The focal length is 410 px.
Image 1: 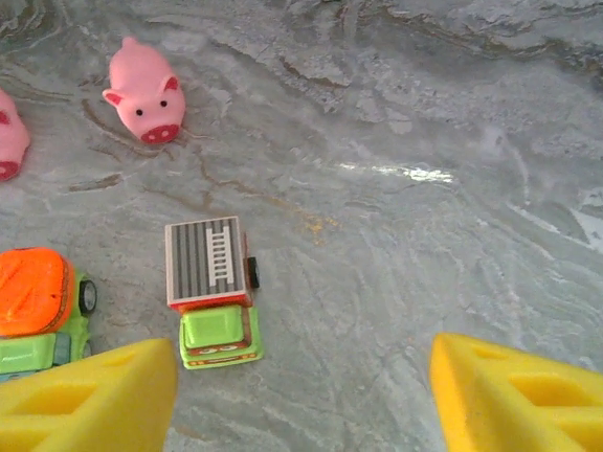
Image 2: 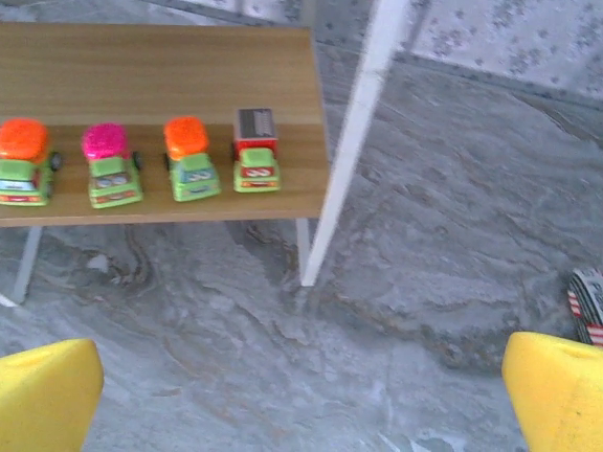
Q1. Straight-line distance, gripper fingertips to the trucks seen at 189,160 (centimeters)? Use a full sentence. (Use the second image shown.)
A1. The distance separating the trucks seen at 189,160 from the fingertips is 19 cm.

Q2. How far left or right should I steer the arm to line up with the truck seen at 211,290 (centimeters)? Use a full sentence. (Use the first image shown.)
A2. Relative to the jaws, the side-to-side position of the truck seen at 211,290 is 3 cm left.

